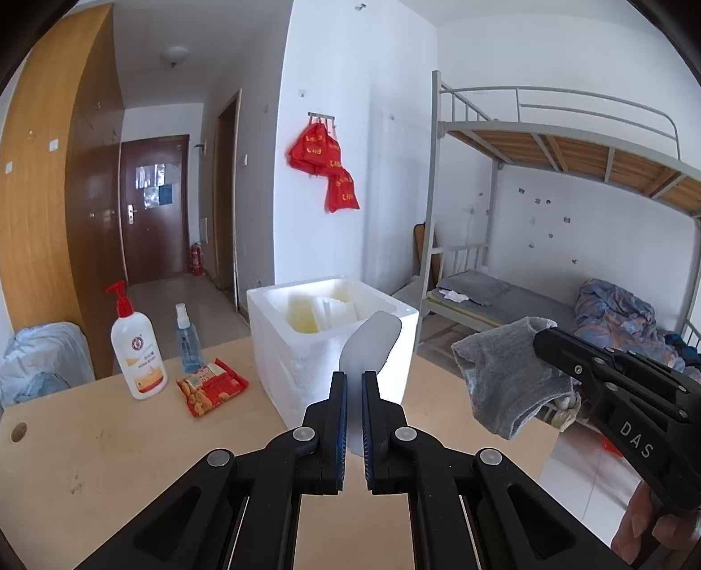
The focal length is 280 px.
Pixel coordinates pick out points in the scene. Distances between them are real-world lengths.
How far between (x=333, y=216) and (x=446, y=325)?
1.211 m

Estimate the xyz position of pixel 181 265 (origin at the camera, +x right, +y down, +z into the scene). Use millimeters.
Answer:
(-2420, -329, 3447)

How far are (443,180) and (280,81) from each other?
1675mm

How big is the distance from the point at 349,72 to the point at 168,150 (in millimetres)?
2806

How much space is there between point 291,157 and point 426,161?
4.576 feet

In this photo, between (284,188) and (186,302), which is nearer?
(284,188)

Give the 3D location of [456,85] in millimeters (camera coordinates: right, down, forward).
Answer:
(960, -1879, 1929)

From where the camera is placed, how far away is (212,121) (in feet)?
8.286

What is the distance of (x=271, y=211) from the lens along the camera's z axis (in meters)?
1.583

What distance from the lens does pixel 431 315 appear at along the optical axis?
225.3 cm

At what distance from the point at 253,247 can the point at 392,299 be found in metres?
1.717

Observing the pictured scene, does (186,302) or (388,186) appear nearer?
(388,186)

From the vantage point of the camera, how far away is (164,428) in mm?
295

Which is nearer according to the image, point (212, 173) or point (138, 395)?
point (138, 395)

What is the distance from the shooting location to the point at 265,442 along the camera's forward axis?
30.8 cm

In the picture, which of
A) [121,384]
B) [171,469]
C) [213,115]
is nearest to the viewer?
[171,469]

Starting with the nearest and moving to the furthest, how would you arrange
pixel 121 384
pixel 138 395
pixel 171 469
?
pixel 171 469, pixel 138 395, pixel 121 384

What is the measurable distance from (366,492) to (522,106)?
5.054 feet

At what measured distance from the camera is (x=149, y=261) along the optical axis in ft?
10.158

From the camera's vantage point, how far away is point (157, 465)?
9.15 inches

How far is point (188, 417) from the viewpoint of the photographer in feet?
1.069

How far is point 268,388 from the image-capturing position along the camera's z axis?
0.376 m

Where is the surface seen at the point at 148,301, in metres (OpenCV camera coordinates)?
(-2.296, 0.136, 2.524)
